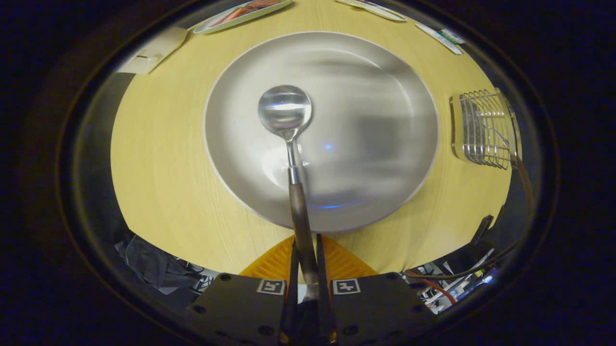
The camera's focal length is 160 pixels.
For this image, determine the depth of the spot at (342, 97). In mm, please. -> Around 126 millimetres
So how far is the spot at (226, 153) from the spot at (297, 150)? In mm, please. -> Around 63 millimetres
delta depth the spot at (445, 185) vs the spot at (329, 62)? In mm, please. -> Around 36 millimetres
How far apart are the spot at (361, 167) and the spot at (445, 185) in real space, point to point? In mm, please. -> Around 132 millimetres
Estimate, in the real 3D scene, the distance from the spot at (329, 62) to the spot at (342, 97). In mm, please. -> Around 49 millimetres
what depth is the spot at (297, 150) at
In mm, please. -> Around 136 millimetres
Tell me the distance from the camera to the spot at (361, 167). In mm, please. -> Around 138 millimetres
